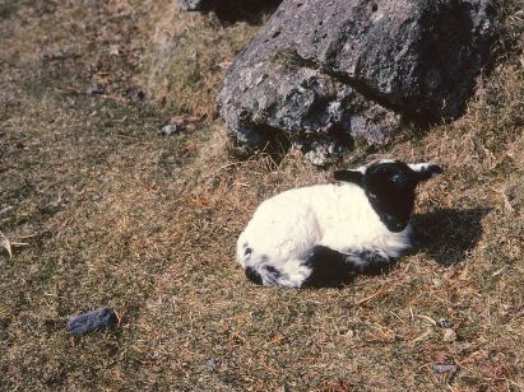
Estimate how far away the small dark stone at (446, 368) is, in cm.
436.3
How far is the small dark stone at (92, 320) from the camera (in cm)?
497.7
